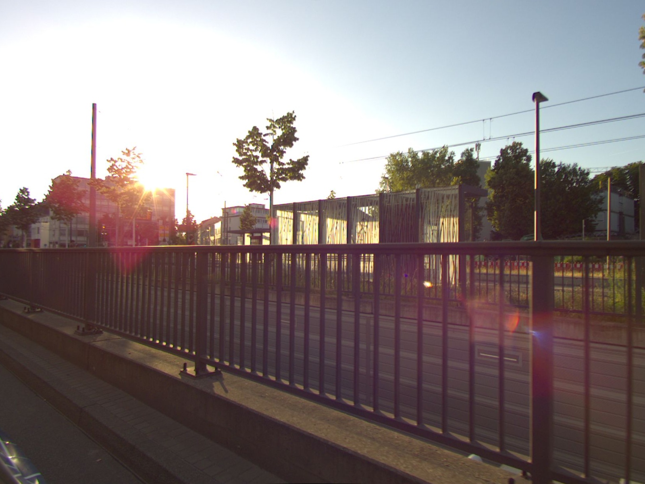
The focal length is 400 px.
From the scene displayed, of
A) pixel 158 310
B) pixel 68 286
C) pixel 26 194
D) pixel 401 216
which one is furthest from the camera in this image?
pixel 26 194

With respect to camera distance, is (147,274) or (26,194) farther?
(26,194)

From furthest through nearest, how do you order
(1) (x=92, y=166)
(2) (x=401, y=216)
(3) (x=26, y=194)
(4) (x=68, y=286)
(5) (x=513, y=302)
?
1. (3) (x=26, y=194)
2. (1) (x=92, y=166)
3. (2) (x=401, y=216)
4. (5) (x=513, y=302)
5. (4) (x=68, y=286)

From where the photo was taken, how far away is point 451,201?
34.1 feet

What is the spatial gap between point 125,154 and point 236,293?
12.1 metres

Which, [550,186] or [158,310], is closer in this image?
[158,310]

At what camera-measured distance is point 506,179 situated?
5956 cm

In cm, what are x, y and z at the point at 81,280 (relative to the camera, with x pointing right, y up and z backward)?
(-299, -46, -496)

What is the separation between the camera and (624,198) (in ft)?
207

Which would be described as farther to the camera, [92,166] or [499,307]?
[92,166]

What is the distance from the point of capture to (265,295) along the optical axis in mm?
10432

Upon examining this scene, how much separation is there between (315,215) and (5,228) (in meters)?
39.9

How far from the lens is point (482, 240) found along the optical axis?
5.60ft

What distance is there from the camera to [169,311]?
1341 cm

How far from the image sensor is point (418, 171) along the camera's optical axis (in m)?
68.2

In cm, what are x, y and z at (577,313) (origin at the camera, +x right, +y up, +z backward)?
(410, -112, -653)

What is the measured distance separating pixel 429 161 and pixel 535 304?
67.5 m

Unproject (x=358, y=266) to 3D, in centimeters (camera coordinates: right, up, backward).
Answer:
(94, -63, -1049)

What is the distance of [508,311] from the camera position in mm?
6711

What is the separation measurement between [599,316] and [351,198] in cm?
759

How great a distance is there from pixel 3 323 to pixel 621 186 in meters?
85.4

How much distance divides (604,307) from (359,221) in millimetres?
7044

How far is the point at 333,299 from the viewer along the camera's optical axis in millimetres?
8857
